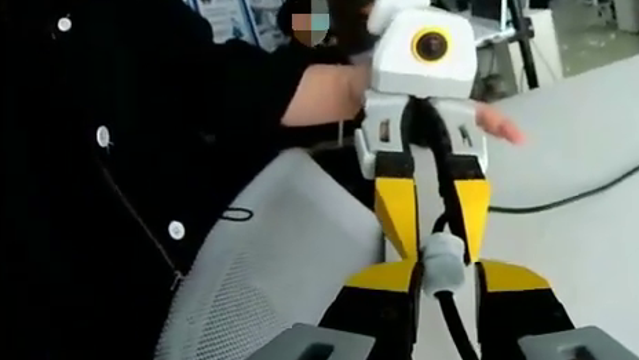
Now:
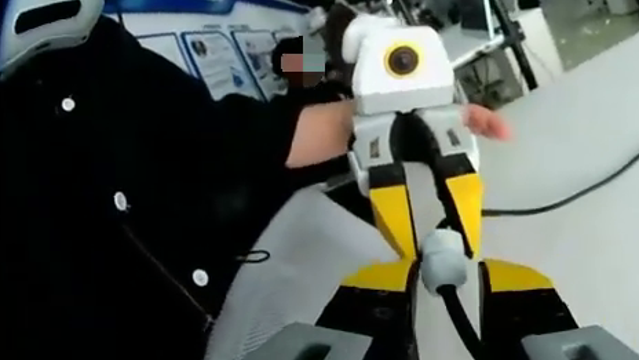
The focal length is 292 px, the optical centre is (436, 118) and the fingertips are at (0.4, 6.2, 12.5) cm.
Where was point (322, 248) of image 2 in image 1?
[307, 218]
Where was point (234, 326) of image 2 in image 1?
[204, 285]
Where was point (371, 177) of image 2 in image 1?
[378, 162]
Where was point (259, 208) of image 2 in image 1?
[246, 164]
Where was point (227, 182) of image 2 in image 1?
[217, 132]
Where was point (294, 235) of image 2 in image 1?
[278, 198]
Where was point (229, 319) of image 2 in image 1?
[199, 277]
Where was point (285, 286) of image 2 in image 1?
[264, 250]
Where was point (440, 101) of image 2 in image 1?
[457, 93]
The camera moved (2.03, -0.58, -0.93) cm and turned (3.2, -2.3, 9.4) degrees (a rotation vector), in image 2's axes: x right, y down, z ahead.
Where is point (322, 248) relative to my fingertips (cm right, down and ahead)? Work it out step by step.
Same point in image 1: (307, 218)
Lens distortion: too large to triangulate
Depth ≈ 31.3 cm
Right of the camera ≈ -13.9 cm
Down from the camera ≈ 15.9 cm
Offset = (right, down, depth) - fingertips = (-13.9, 15.9, 31.3) - (0.4, 6.2, 12.5) = (-14.3, 9.7, 18.8) cm
Between the fingers? no
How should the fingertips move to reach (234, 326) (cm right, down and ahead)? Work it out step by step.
Same point in image 1: (204, 285)
Lens distortion: too large to triangulate
Depth ≈ 16.5 cm
Right of the camera ≈ -18.3 cm
Down from the camera ≈ 18.8 cm
Offset = (right, down, depth) - fingertips = (-18.3, 18.8, 16.5) - (0.4, 6.2, 12.5) = (-18.7, 12.6, 4.0) cm
Between the fingers? no
